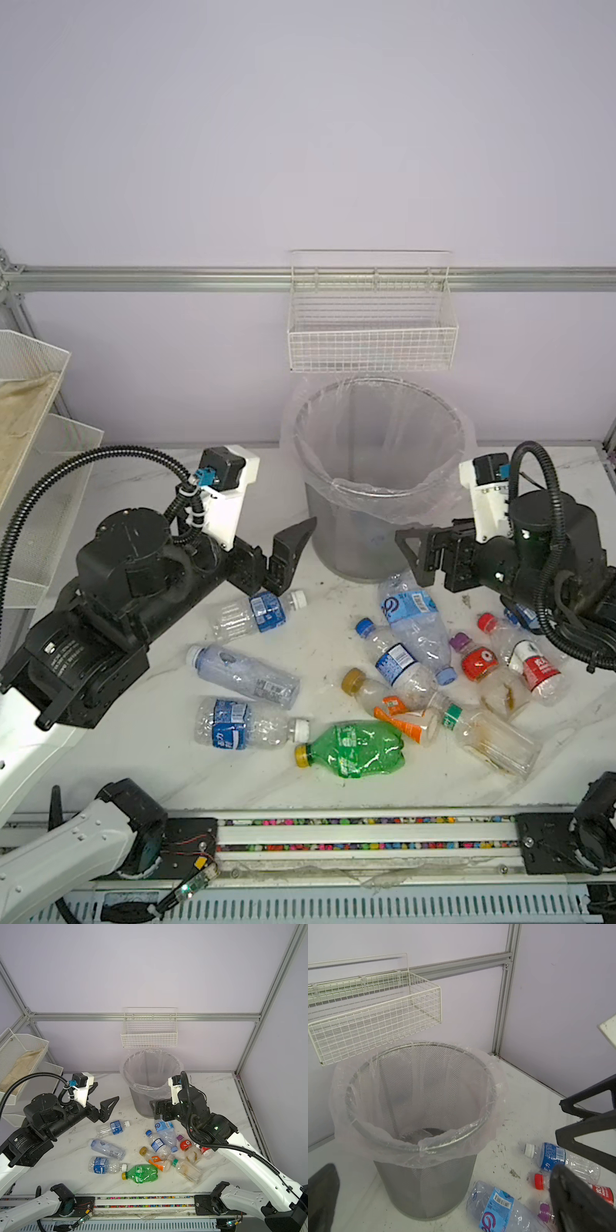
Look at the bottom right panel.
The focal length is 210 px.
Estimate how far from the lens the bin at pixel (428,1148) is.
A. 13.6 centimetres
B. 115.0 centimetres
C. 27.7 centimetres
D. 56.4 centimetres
C.
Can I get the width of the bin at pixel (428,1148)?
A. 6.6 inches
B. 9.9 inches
B.
